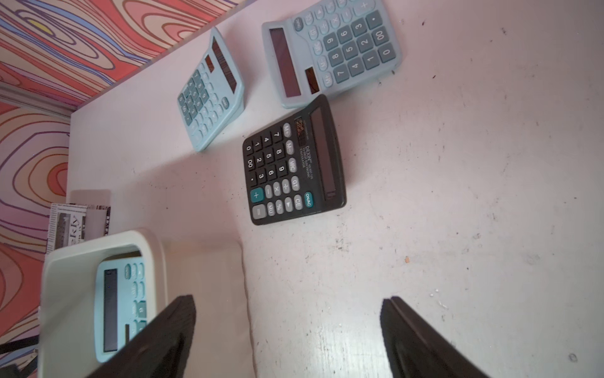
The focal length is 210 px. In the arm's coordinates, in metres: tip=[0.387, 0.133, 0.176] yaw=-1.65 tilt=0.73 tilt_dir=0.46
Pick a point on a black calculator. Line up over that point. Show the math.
Black calculator: at (292, 159)
Where the gripper would land: (352, 256)
Offset right in the picture ≈ -0.063 m
Offset up in the picture ≈ 0.106 m
Picture right, in the arm's axes = (cos(yaw), sin(yaw)) = (cos(-1.65), sin(-1.65)) = (-0.079, -0.997)
Picture up, in the arm's axes = (-sin(yaw), cos(yaw)) = (0.997, -0.079)
Move = offset right × picture right + offset up × picture up = -0.063 × (-0.079, -0.997) + 0.106 × (0.997, -0.079) = (0.111, 0.054) m
New position = tip + move = (0.387, 0.133) + (0.111, 0.054) = (0.498, 0.187) m
Length of the move = √(0.111² + 0.054²) = 0.123 m
Lined up to begin with (within 0.02 m)? 0.123 ≥ 0.02, so no
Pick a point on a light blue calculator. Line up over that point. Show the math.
Light blue calculator: at (334, 46)
Where the gripper would land: (352, 256)
Offset right in the picture ≈ -0.009 m
Offset up in the picture ≈ 0.235 m
Picture right, in the arm's axes = (cos(yaw), sin(yaw)) = (cos(-1.65), sin(-1.65)) = (-0.079, -0.997)
Picture up, in the arm's axes = (-sin(yaw), cos(yaw)) = (0.997, -0.079)
Move = offset right × picture right + offset up × picture up = -0.009 × (-0.079, -0.997) + 0.235 × (0.997, -0.079) = (0.235, -0.010) m
New position = tip + move = (0.387, 0.133) + (0.235, -0.010) = (0.622, 0.123) m
Length of the move = √(0.235² + (-0.010)²) = 0.235 m
Lined up to begin with (within 0.02 m)? 0.235 ≥ 0.02, so no
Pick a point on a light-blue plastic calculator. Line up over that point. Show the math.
Light-blue plastic calculator: at (120, 298)
Where the gripper would land: (352, 256)
Offset right in the picture ≈ -0.291 m
Offset up in the picture ≈ -0.060 m
Picture right, in the arm's axes = (cos(yaw), sin(yaw)) = (cos(-1.65), sin(-1.65)) = (-0.079, -0.997)
Picture up, in the arm's axes = (-sin(yaw), cos(yaw)) = (0.997, -0.079)
Move = offset right × picture right + offset up × picture up = -0.291 × (-0.079, -0.997) + (-0.060) × (0.997, -0.079) = (-0.037, 0.295) m
New position = tip + move = (0.387, 0.133) + (-0.037, 0.295) = (0.350, 0.428) m
Length of the move = √((-0.037)² + 0.295²) = 0.297 m
Lined up to begin with (within 0.02 m)? 0.297 ≥ 0.02, so no
